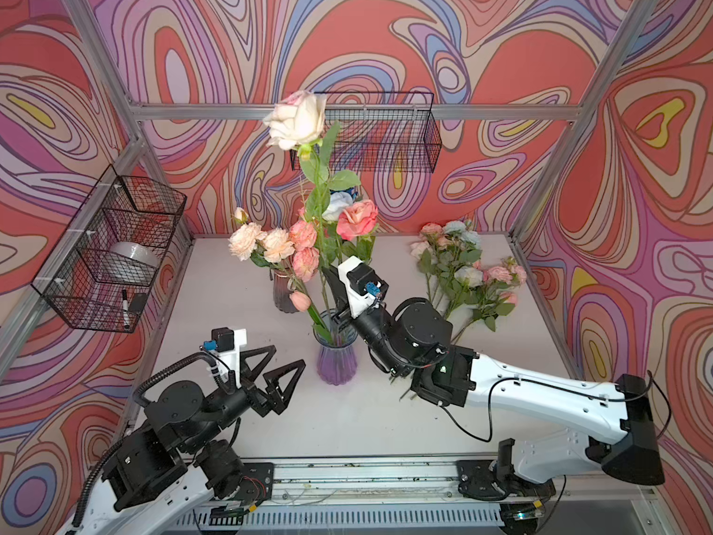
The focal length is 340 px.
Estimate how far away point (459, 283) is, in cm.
106.0
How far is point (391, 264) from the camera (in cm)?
115.3
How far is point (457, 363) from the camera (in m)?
0.493
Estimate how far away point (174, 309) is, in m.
1.033
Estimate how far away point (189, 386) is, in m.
0.464
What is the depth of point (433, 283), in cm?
110.6
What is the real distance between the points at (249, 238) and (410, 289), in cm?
62.2
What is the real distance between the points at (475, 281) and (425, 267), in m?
0.161
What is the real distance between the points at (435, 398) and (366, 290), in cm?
17.9
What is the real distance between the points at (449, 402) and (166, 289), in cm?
98.1
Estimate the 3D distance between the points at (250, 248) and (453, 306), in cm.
64.7
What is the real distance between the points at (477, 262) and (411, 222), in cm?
26.6
